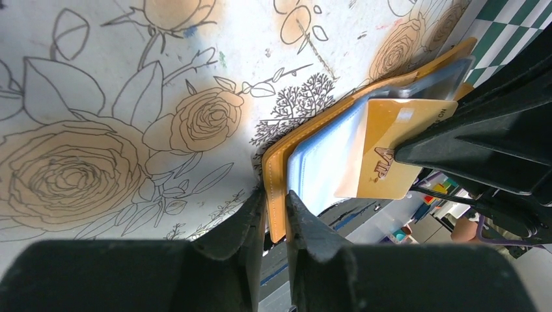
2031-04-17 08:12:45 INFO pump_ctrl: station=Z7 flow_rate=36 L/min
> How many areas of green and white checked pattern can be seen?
There is one, in the top right corner.
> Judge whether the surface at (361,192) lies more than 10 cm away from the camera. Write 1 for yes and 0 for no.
1
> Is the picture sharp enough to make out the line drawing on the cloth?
Yes, the outlines of the flowers and leaves on the cloth are clear enough to see.
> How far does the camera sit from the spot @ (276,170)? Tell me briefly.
Looks like 13.5 cm.
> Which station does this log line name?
Station Z7
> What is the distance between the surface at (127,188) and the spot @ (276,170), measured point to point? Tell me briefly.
Approximately 6.5 cm.
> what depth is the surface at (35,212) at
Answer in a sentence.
That's 7.7 cm.
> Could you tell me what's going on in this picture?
A black gripper is reaching over a table covered with a floral cloth, close to an object with tan edges and a pale bluish surface. A green and white checked pattern shows at the top right, and some clutter is visible below the edge of the table.
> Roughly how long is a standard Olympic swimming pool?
50 metres
